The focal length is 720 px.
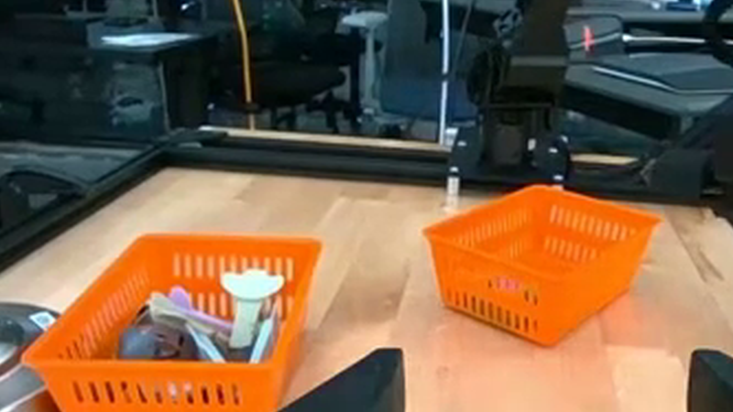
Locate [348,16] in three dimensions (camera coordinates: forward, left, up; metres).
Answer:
(3.074, 0.058, 0.784)

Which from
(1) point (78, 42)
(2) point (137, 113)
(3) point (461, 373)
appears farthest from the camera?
(2) point (137, 113)

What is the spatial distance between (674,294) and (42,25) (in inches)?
87.74

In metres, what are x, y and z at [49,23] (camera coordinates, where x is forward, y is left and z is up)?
(2.325, 0.926, 0.538)

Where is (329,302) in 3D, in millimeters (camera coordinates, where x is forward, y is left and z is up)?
(514, 25, -69)

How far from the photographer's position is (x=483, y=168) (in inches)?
29.69

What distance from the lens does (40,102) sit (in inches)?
112.66

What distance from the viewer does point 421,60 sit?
8.057ft

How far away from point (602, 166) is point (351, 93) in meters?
2.402

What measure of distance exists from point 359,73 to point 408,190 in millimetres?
2429

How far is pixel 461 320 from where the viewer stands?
490 millimetres

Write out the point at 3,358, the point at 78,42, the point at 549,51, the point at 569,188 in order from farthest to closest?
1. the point at 78,42
2. the point at 569,188
3. the point at 549,51
4. the point at 3,358

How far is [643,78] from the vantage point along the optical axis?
1034 mm

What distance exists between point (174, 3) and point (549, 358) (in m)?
3.060

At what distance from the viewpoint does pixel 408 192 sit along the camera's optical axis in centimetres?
75.1

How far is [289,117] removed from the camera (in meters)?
3.002

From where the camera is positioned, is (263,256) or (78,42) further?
(78,42)

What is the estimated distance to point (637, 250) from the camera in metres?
0.510

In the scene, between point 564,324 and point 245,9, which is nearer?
point 564,324

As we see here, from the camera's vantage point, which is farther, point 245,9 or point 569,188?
point 245,9

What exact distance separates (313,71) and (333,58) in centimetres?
20.8

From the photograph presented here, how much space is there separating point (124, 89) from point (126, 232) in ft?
7.301

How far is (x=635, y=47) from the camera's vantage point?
1.120 m
